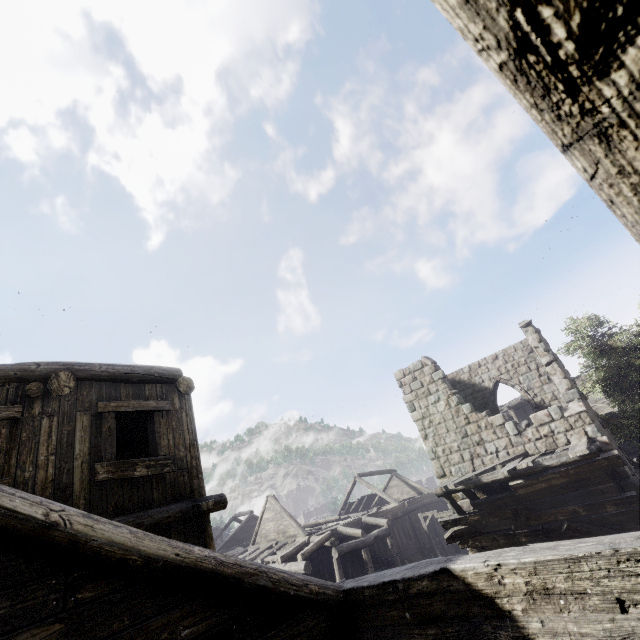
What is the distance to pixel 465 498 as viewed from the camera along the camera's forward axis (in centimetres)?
1267

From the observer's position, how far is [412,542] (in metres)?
24.3

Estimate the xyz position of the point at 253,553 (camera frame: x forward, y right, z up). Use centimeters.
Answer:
(2386, -496, -1741)

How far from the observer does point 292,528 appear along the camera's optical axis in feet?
72.3

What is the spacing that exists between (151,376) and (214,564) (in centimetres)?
464

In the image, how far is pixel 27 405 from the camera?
543 cm

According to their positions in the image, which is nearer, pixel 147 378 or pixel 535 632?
pixel 535 632

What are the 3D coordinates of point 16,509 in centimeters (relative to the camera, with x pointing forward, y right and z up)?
(281, -267, -166)

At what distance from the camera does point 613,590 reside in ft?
7.32

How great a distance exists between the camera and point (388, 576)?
3.63 meters

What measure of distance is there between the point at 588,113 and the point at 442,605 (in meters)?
3.99

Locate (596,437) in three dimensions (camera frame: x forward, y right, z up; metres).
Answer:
(10.54, 9.11, -3.87)

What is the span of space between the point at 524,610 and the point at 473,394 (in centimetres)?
1740

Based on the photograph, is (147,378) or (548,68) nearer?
(548,68)

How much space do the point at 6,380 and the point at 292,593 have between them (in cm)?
570

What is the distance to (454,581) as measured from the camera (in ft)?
9.76

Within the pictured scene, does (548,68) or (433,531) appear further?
(433,531)

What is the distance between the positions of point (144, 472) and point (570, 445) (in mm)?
11896

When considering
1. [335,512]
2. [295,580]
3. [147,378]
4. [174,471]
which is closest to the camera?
[295,580]

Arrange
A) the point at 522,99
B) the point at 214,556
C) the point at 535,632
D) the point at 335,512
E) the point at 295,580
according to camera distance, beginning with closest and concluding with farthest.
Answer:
the point at 522,99
the point at 535,632
the point at 214,556
the point at 295,580
the point at 335,512

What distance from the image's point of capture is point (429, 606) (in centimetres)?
311

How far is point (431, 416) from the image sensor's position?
46.4 feet

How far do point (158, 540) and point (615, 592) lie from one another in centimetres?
386
